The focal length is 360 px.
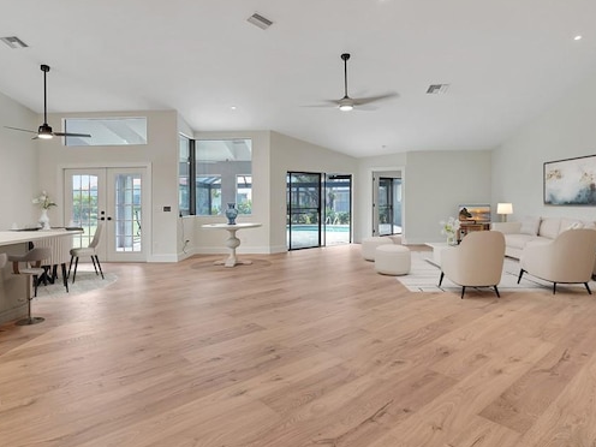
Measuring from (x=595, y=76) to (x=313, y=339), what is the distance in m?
6.45

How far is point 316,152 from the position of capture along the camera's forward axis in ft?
31.9

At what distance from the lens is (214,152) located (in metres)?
8.71

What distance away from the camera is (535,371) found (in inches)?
95.8

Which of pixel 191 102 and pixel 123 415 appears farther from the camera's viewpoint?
pixel 191 102

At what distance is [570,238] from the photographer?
14.2 feet

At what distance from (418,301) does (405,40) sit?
131 inches

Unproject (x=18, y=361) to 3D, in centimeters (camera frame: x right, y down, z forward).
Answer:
(-206, 102, 268)

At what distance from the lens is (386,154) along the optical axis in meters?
10.3

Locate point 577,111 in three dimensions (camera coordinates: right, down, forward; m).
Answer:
(4.90, -1.97, 6.39)

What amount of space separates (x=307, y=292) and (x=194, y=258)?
395cm

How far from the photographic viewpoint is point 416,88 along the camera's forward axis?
622 cm

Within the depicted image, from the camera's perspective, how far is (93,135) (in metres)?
7.41

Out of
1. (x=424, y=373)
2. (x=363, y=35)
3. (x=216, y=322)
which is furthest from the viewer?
(x=363, y=35)

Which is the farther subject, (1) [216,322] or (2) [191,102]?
(2) [191,102]

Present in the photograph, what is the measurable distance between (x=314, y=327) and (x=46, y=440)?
2.12 meters

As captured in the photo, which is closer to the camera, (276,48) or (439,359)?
(439,359)

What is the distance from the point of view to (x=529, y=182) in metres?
8.01

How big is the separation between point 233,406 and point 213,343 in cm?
102

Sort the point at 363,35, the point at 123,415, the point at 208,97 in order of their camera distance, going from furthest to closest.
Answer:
1. the point at 208,97
2. the point at 363,35
3. the point at 123,415

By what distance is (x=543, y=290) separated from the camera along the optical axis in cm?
474

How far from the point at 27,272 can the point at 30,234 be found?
1.65 feet

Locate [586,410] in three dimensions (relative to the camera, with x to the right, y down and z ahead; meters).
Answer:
(1.58, 1.02, 1.96)
